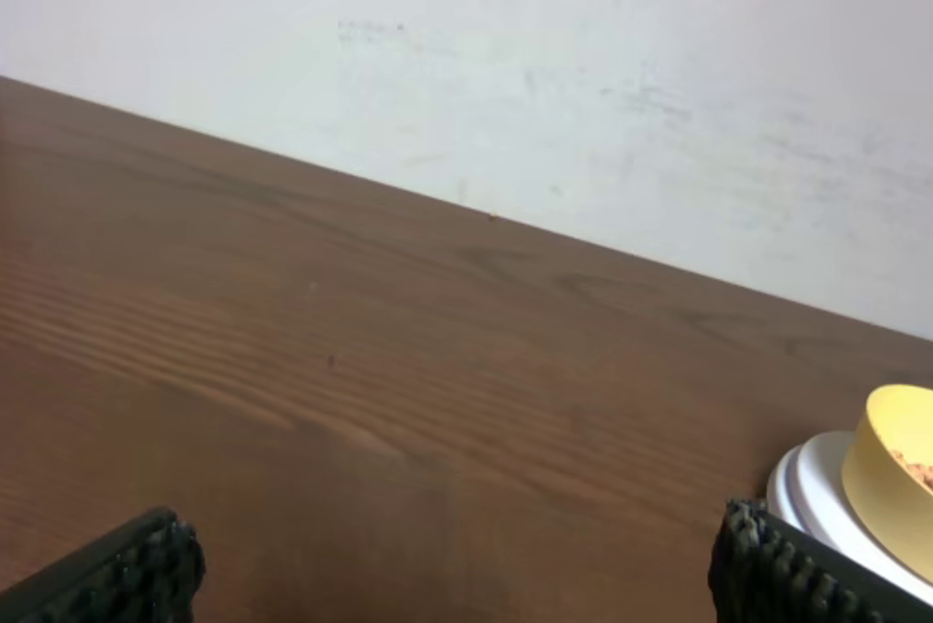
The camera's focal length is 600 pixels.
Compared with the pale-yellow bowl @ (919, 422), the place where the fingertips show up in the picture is lower.
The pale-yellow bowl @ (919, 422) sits 35.5 centimetres from the gripper's fingertips.
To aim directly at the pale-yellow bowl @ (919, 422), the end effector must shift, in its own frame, down.
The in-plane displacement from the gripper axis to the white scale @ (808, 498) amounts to 18.3 centimetres right and 14.3 centimetres down.
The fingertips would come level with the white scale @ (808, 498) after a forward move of 17.3 centimetres.
